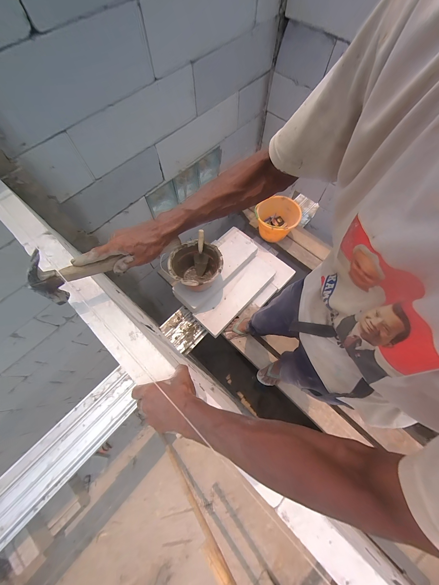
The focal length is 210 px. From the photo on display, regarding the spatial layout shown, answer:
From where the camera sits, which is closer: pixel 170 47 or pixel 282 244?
pixel 170 47

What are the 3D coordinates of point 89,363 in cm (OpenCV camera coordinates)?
(-105.7, 57.9, 174.7)

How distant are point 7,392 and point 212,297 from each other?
1.323 meters

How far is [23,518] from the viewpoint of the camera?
99.8cm

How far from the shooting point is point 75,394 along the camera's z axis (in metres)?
1.871

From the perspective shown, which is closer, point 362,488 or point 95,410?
point 362,488

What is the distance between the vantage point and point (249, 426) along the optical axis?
0.285 m

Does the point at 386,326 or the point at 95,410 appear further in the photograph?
the point at 95,410

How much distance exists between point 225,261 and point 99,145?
812 millimetres

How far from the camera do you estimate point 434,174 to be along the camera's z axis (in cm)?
16.0

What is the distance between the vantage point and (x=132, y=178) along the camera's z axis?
103.5 cm

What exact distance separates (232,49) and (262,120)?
537mm

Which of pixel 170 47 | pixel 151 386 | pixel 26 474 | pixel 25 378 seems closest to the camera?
pixel 151 386

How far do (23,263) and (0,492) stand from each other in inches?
43.96

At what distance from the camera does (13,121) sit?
635mm

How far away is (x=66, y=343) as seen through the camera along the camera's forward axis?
4.611ft

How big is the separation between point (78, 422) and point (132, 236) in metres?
1.271

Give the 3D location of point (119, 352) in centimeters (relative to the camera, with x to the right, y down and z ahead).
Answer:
(-21.4, 12.7, 45.6)

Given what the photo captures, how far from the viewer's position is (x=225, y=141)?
1.315 m

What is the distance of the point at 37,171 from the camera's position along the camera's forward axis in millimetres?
732

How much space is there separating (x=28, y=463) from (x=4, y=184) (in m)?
1.306

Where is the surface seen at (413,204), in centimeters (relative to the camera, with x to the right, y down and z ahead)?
(16.3, -7.3, 17.9)

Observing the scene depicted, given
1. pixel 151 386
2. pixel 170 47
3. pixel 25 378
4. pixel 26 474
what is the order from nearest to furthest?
pixel 151 386 → pixel 170 47 → pixel 26 474 → pixel 25 378
